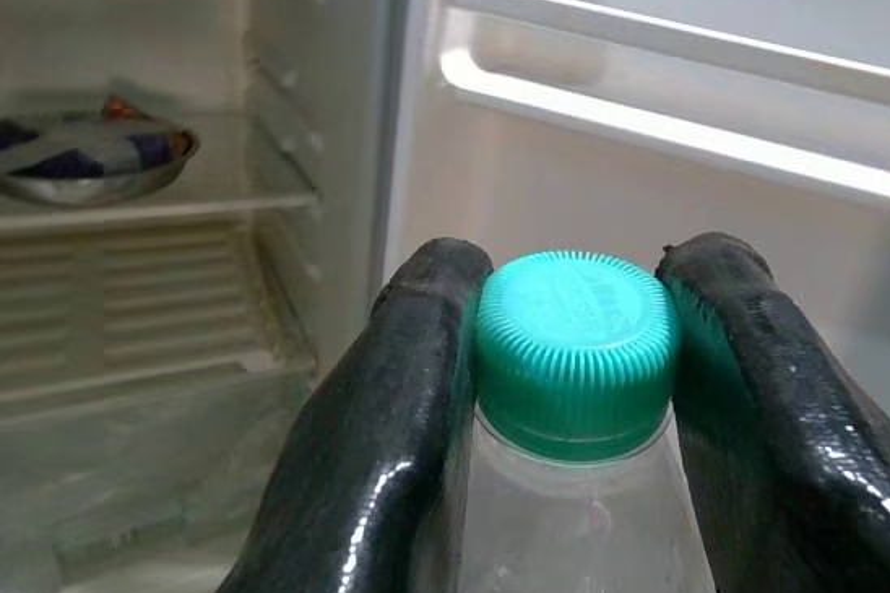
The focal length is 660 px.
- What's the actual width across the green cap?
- About 2.5 cm.
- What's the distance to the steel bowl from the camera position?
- Roughly 48.8 cm.
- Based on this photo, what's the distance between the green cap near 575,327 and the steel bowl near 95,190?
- Roughly 52.0 cm in a straight line.
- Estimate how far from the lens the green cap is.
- Maybe 8.3 cm.
